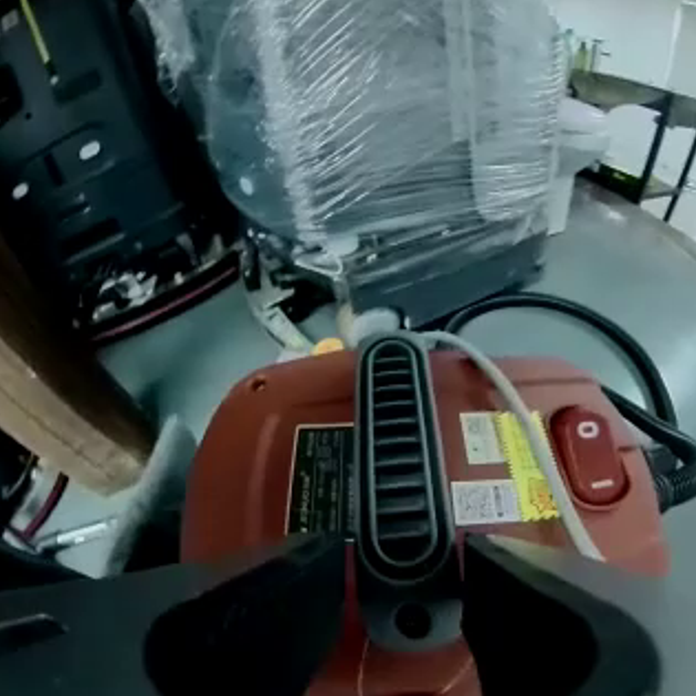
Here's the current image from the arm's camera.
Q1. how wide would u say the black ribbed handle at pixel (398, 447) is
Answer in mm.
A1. Edge to edge, the black ribbed handle at pixel (398, 447) spans 30 mm.

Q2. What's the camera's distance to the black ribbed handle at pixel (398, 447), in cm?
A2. The black ribbed handle at pixel (398, 447) sits 12 cm from the camera.

